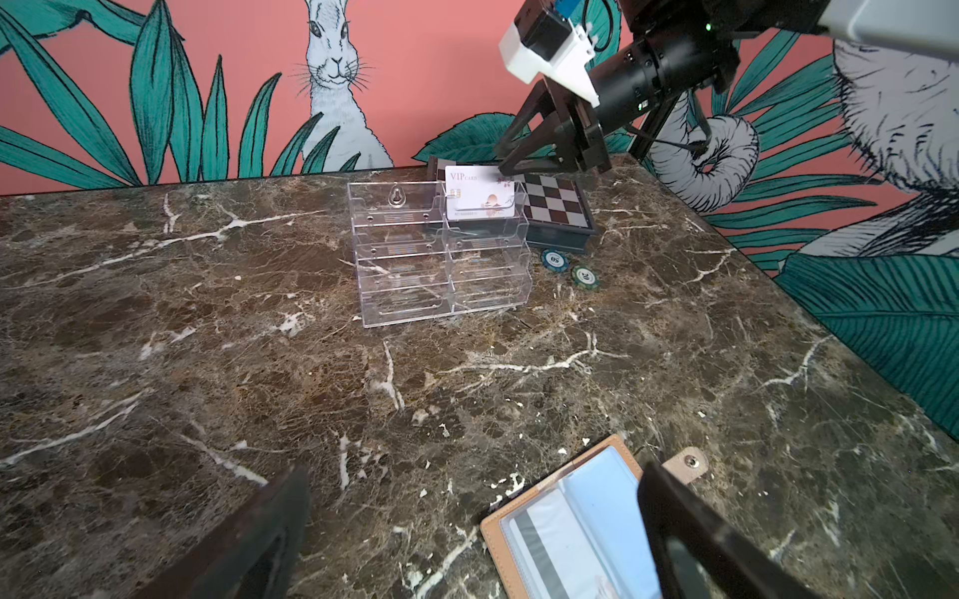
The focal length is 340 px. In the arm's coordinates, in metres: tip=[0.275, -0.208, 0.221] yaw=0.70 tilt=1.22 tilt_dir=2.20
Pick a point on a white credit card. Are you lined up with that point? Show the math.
White credit card: at (481, 192)
Where the gripper would land if lowered straight down: (411, 570)
Gap right in the image ≈ 0.040 m
Gap up in the image ≈ 0.317 m
Image right, in the arm's axes = (cos(yaw), sin(yaw)) = (cos(0.70), sin(0.70)) = (0.765, 0.644)
Image up, in the arm's axes = (-sin(yaw), cos(yaw)) = (-0.644, 0.765)
Move = gap right × image right + gap up × image up = 0.040 × (0.765, 0.644) + 0.317 × (-0.644, 0.765) = (-0.174, 0.268) m
Goal = tip + move = (0.275, -0.208) + (-0.174, 0.268) = (0.101, 0.060) m
Length of the move = √((-0.174)² + 0.268²) = 0.320 m
Lined up (within 0.02 m)? 0.320 ≥ 0.02, so no
